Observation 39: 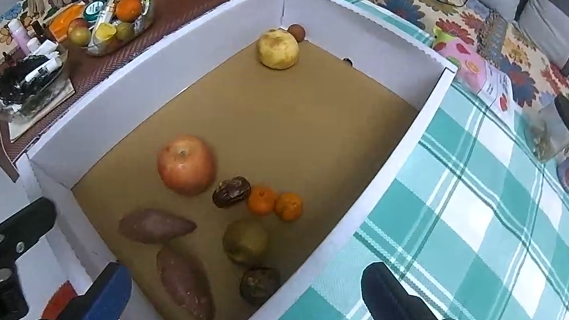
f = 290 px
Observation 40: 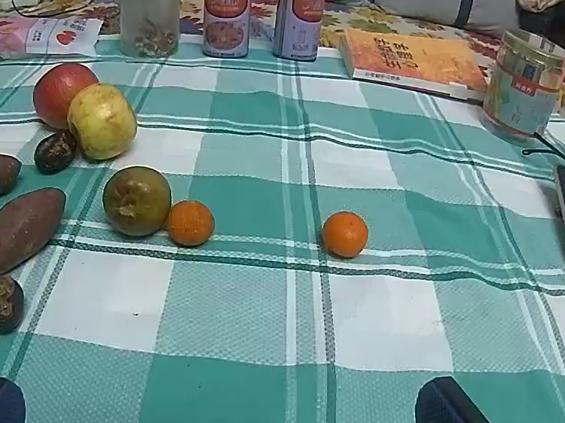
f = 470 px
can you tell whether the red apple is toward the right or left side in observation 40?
left

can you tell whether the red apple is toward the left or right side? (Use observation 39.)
left

